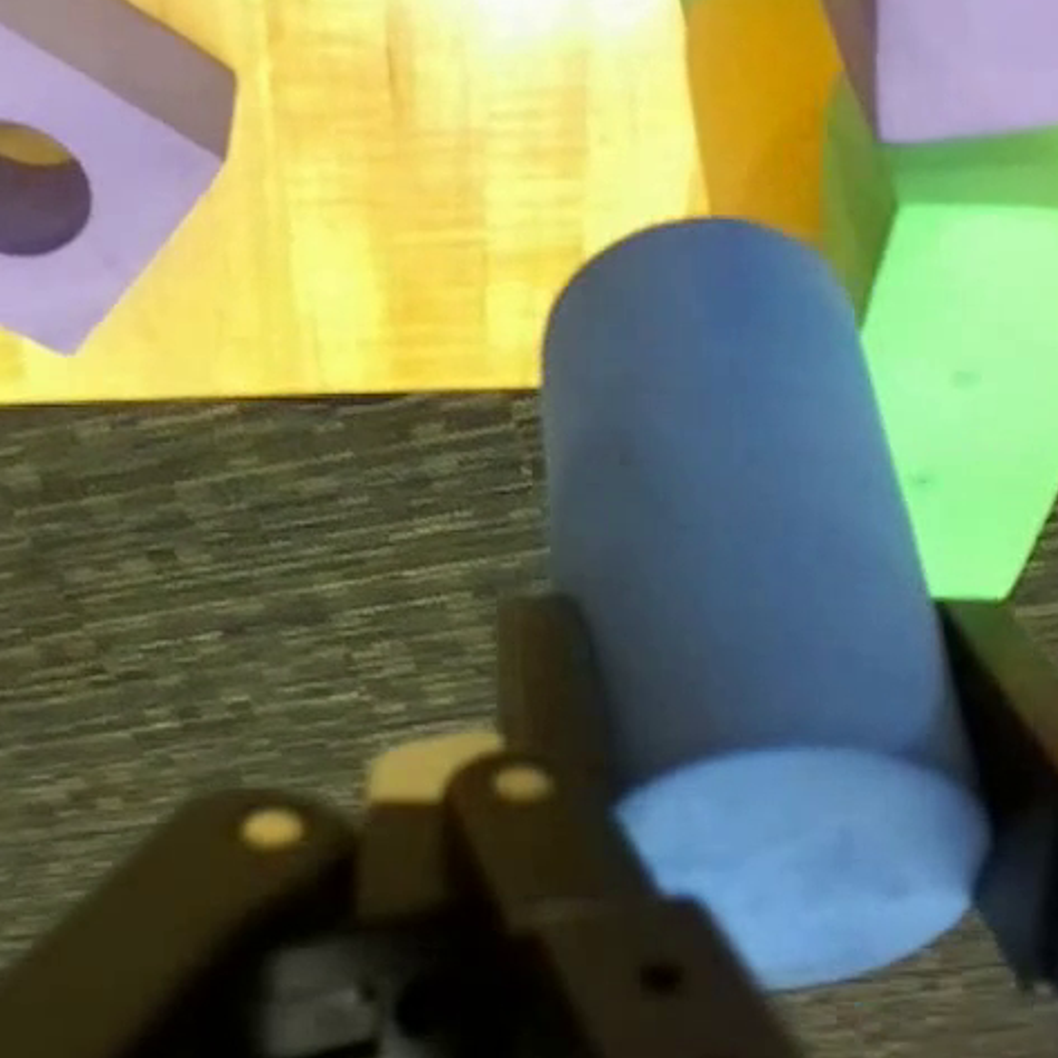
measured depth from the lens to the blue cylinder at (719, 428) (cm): 17
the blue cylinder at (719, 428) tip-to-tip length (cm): 9
